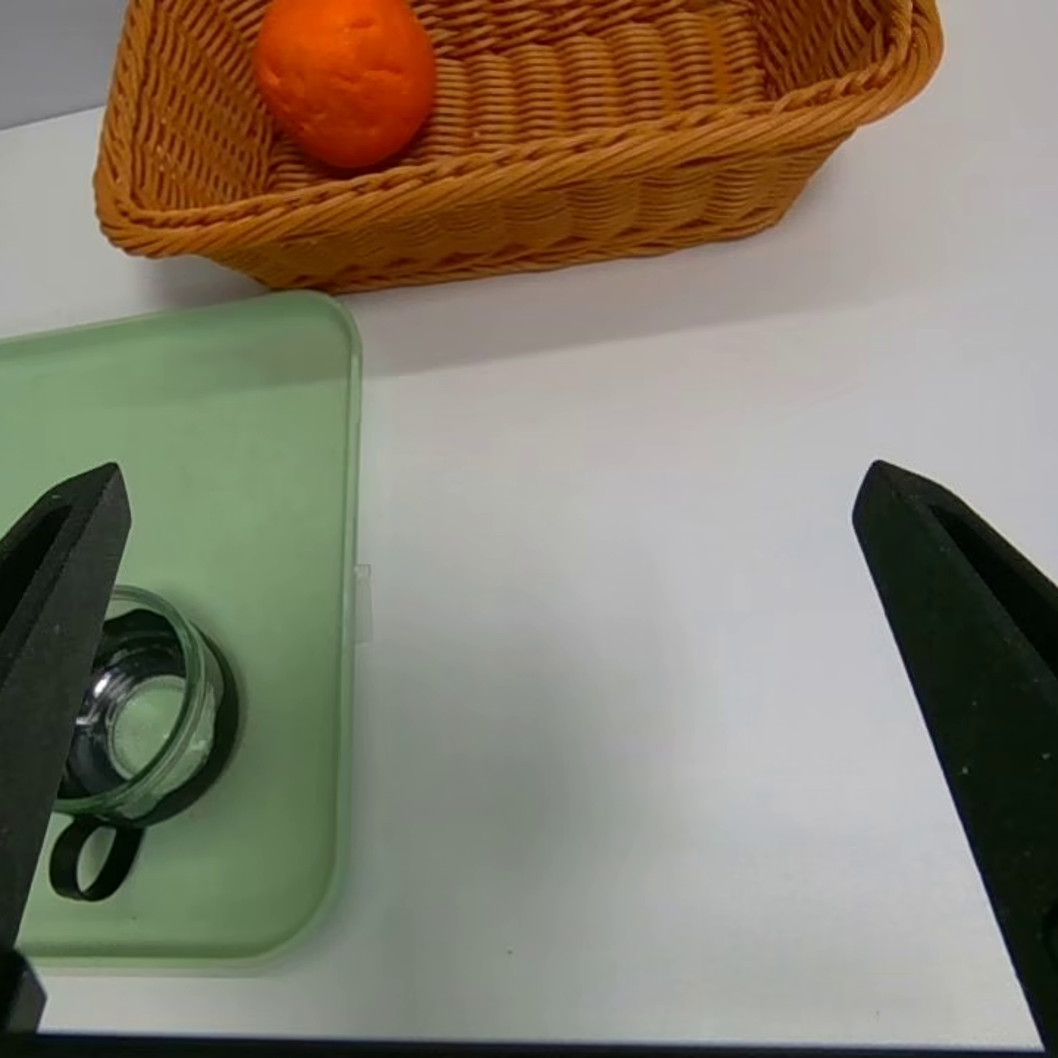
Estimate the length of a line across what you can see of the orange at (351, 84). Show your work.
Actual span ≈ 7.2 cm
Edge pixels: (259, 84), (435, 84)
Apparent span = 435 − 259 = 176 px
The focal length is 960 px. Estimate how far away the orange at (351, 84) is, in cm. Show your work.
Distance from the camera = focal length × actual span / apparent span = 960 × 7.2 / 176 = 39.3 cm
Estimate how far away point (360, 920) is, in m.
0.31
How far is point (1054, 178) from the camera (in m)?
0.38
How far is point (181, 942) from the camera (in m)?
0.32
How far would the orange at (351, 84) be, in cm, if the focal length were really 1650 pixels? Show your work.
Distance from the camera = focal length × actual span / apparent span = 1650 × 7.2 / 176 = 67.5 cm
